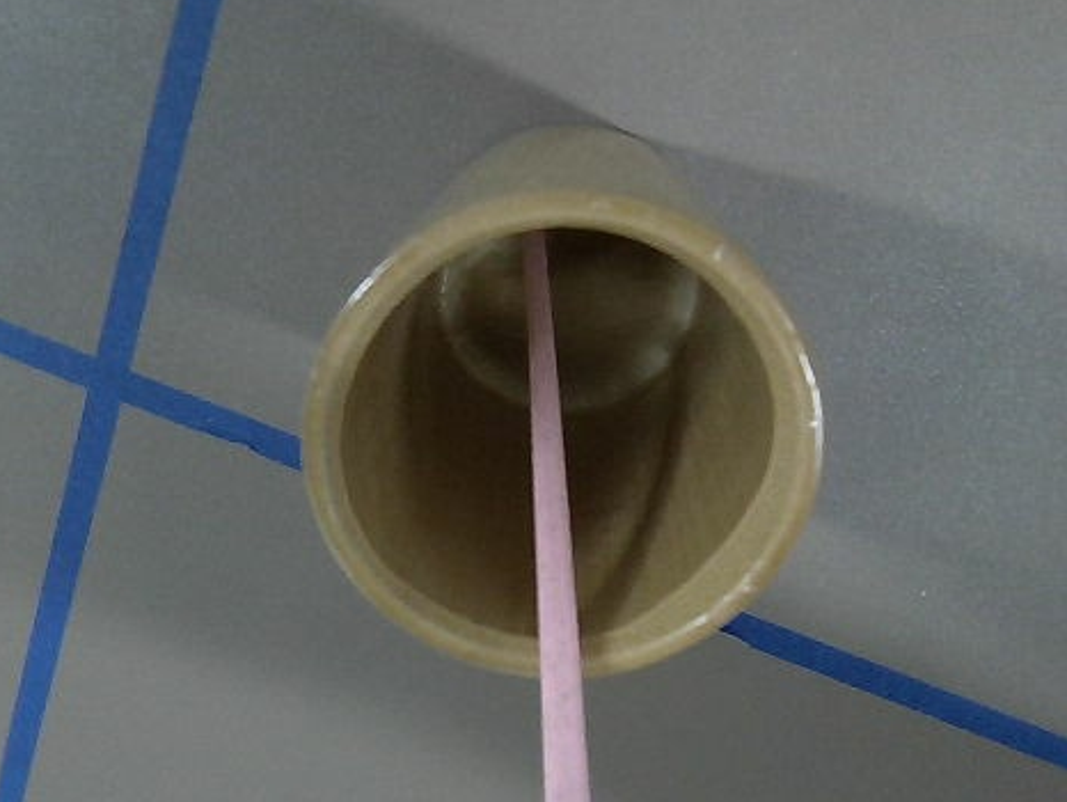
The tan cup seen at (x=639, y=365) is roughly 8.2 cm across.
